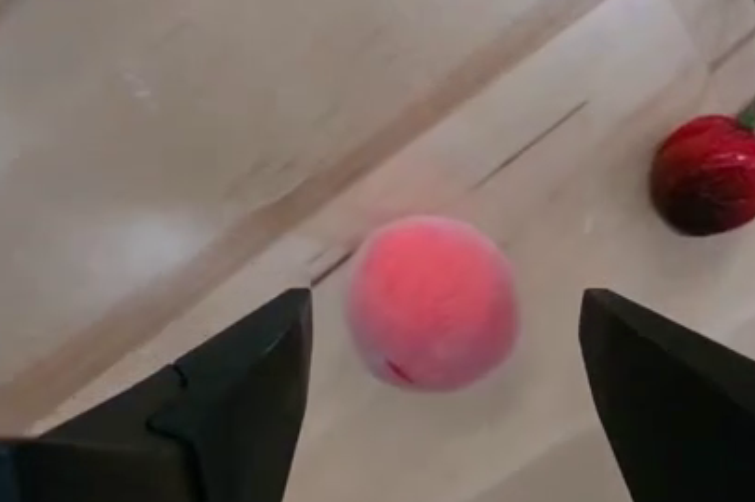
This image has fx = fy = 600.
Question: With left and right reversed by mistake, which of the cherry at <715, 175> or the pink ball at <432, 302> would be picked as 'the one on the left'? Return JSON.
Answer: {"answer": "the cherry"}

Question: Viewed from the camera, which direction does the cherry at <715, 175> move if it trades places with the pink ball at <432, 302>: left or right? Return JSON.
Answer: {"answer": "left"}

